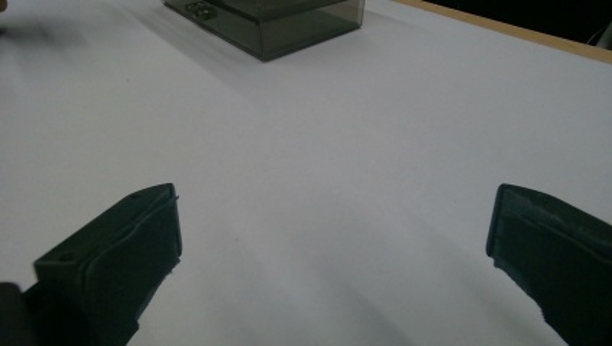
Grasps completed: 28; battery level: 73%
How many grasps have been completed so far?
28 grasps
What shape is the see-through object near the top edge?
It is a rectangular box shape with straight edges.
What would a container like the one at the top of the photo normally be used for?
Storing small items
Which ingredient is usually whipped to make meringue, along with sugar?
Egg whites
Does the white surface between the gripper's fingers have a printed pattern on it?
No, it is plain white with only soft shadows across it.
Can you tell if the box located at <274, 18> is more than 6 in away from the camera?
yes
